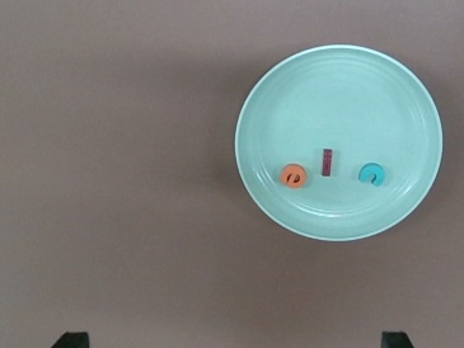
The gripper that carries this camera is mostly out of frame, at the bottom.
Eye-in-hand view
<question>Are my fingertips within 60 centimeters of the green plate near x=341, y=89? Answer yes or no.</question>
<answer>Yes</answer>
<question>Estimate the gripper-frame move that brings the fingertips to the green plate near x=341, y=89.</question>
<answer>Right by 8.0 centimeters, up by 9.9 centimeters, forward by 32.1 centimeters</answer>
